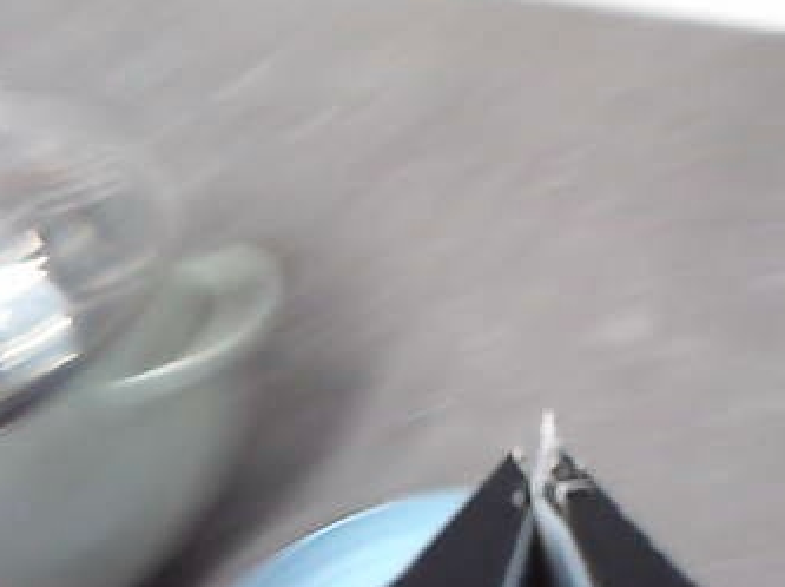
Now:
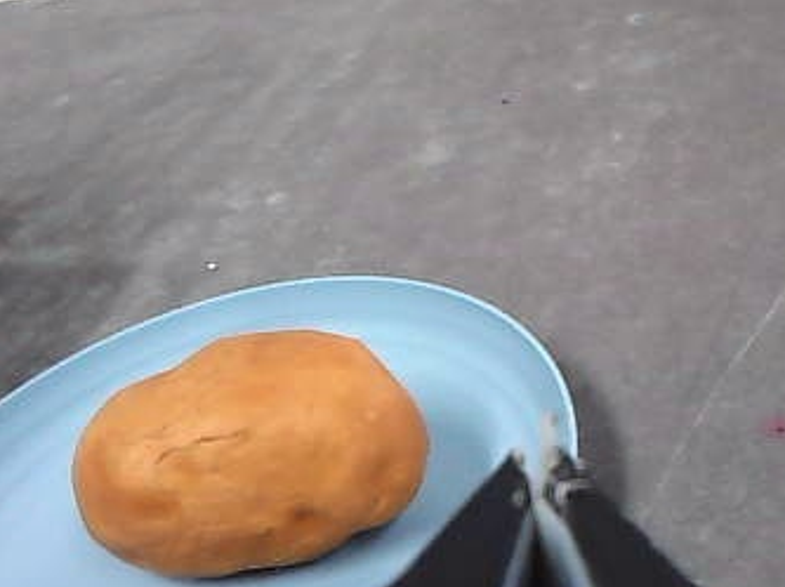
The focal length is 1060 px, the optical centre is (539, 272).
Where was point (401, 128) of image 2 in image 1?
[603, 279]
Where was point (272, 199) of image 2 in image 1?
[486, 334]
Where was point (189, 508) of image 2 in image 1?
out of view
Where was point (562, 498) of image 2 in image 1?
on the gripper
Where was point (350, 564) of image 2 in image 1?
out of view
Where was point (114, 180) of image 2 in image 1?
[351, 256]
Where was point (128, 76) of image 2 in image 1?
[364, 109]
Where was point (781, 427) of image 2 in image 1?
out of view
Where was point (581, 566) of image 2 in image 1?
on the gripper
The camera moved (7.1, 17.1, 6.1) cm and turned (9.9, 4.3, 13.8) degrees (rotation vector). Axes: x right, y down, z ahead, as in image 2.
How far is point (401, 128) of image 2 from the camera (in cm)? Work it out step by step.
Match in image 1: (603, 279)
Lens distortion: small
Corrected for the turn = (603, 279) rotated by (-9.9, -4.3, -13.8) degrees = (546, 456)
Parallax in y = 456 - 128 = 328 px
Pixels from centre = 456 - 272 = 184 px
Depth = (focal length · move down - pixels from centre · move ahead) / parallax = (1060 · 17.1 - 184 · 6.1) / 328 = (18126 - 1122.4) / 328 = 17003.6 / 328 = 51.8 cm
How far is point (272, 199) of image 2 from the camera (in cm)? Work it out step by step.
Match in image 1: (486, 334)
Lens distortion: small
Corrected for the turn = (486, 334) rotated by (-9.9, -4.3, -13.8) degrees = (443, 542)
Parallax in y = 542 - 199 = 343 px
Pixels from centre = 542 - 272 = 270 px
Depth = (focal length · move down - pixels from centre · move ahead) / parallax = (1060 · 17.1 - 270 · 6.1) / 343 = (18126 - 1647) / 343 = 16479 / 343 = 48.0 cm
